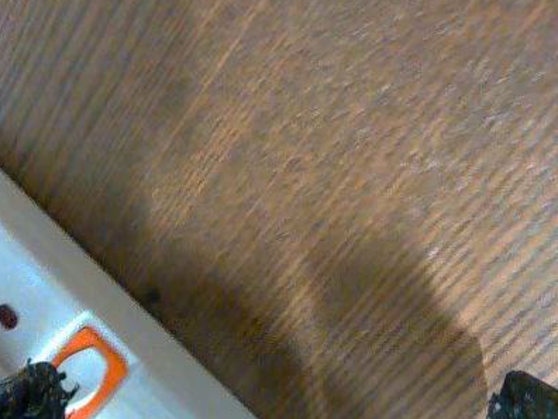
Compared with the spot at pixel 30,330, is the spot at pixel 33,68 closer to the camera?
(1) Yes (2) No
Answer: 2
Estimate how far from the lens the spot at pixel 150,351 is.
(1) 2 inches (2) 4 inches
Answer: 2
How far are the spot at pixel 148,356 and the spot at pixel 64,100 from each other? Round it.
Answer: 3 inches
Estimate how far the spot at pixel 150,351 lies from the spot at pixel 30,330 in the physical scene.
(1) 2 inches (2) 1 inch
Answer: 2
